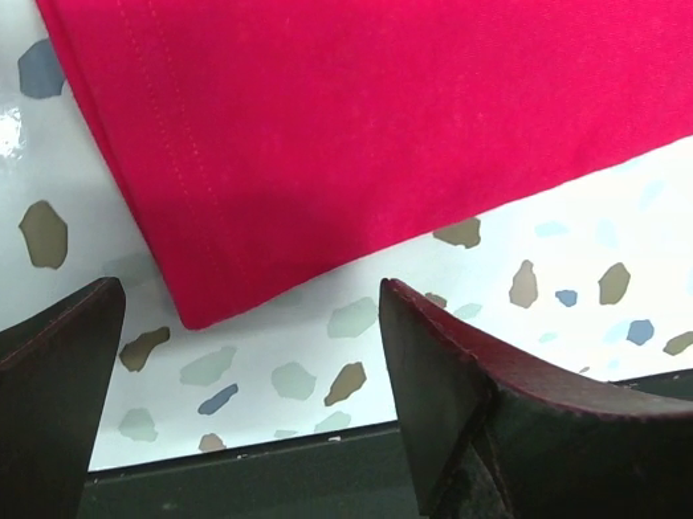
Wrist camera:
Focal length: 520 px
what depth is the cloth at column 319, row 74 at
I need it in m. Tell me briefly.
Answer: About 0.141 metres.
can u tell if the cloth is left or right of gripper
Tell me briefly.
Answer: Should be right.
